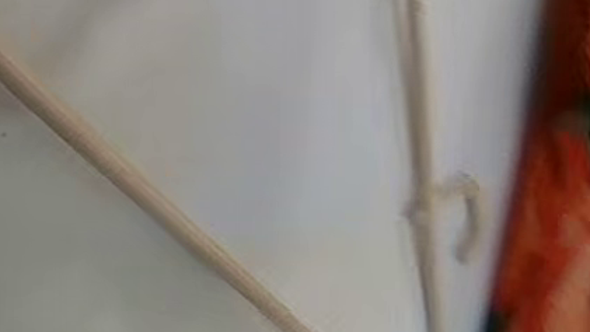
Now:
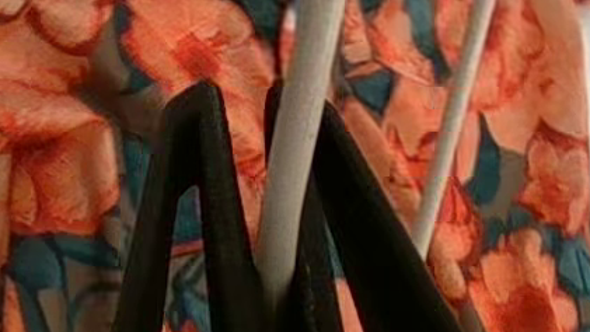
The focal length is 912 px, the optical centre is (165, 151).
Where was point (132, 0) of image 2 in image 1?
out of view
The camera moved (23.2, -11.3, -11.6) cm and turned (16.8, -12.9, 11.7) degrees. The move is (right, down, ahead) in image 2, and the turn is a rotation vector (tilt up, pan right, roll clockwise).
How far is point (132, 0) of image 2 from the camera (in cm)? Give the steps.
Match in image 1: out of view, so can't triangulate
Depth ≈ 41.7 cm
